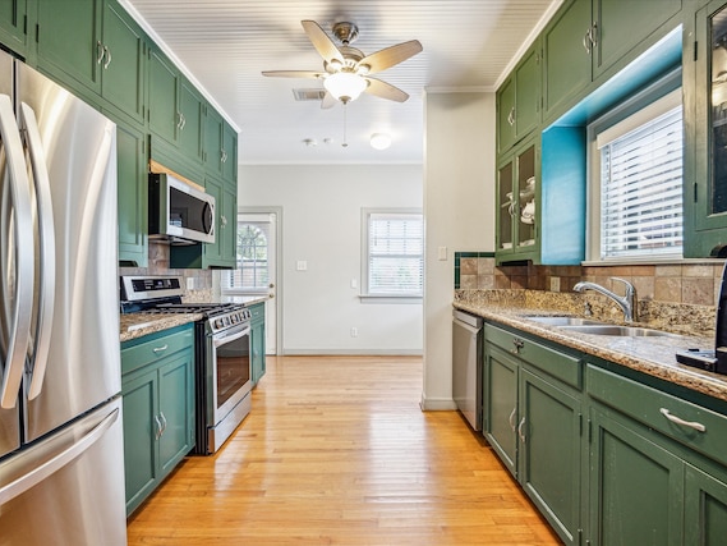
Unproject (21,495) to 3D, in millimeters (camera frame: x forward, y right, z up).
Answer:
(913, -837, -543)

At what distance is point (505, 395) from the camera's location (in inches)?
83.2

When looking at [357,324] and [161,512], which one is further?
[357,324]

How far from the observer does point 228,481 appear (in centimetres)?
208

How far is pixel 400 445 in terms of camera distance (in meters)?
2.50

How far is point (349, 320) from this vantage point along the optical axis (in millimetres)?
5194

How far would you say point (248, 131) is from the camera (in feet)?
13.4

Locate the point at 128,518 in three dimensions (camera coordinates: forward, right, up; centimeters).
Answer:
(175, -110, -115)

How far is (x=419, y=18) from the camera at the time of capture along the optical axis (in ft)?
7.28

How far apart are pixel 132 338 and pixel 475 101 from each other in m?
2.98

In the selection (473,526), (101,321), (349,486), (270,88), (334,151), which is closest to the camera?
(101,321)

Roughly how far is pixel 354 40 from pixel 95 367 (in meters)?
2.32

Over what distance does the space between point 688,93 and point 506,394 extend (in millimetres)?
1542

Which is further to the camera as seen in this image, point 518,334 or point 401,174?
point 401,174

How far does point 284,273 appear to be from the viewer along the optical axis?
17.0 feet

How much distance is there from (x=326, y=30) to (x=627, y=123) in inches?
72.7

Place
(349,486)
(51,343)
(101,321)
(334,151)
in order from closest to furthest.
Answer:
(51,343) → (101,321) → (349,486) → (334,151)

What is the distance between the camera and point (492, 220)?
314 centimetres

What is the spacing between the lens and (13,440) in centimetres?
92

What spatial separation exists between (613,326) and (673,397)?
1.07 meters

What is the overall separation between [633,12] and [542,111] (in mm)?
798

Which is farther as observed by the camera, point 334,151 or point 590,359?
point 334,151

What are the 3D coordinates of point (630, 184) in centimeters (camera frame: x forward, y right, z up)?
(213, 150, 50)
